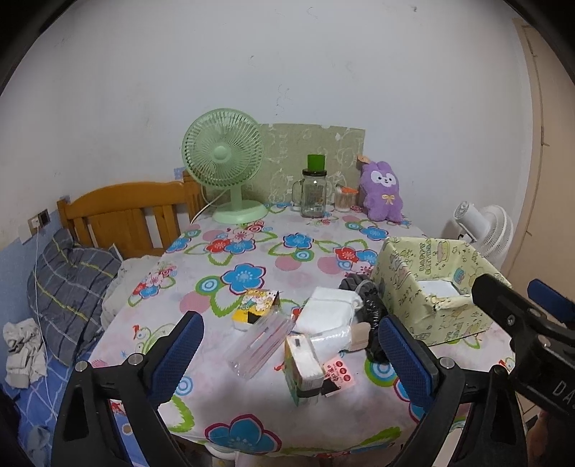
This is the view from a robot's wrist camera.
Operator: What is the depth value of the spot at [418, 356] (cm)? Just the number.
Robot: 7.1
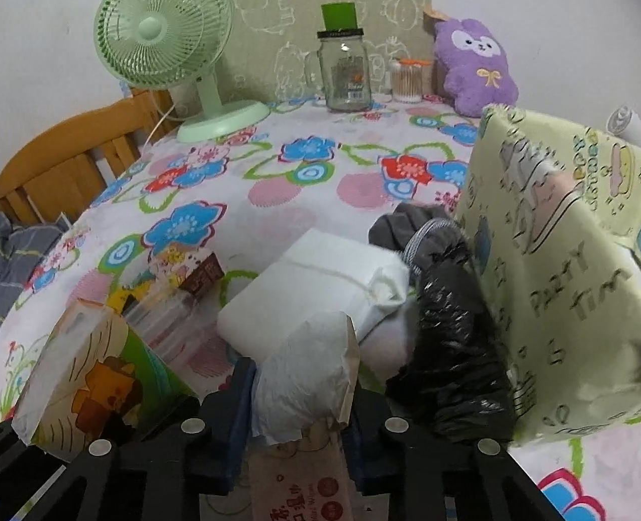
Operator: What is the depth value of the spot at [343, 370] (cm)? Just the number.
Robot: 8.3
